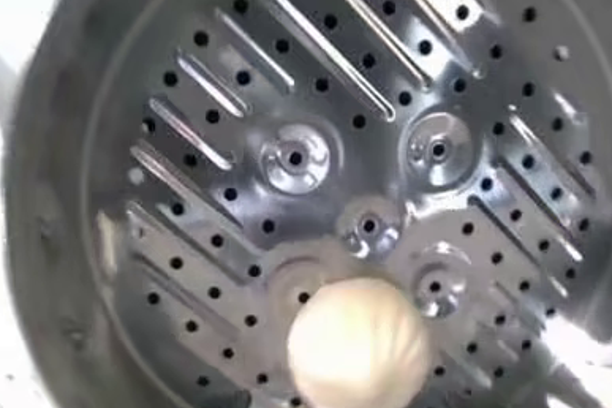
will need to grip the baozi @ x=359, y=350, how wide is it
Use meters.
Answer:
roughly 0.074 meters
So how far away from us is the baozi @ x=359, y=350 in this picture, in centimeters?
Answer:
Its depth is about 24.9 centimeters.
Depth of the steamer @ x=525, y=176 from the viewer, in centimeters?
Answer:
I'd estimate 26.9 centimeters.
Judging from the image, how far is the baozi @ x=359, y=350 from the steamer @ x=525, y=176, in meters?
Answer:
Just about 0.126 meters.
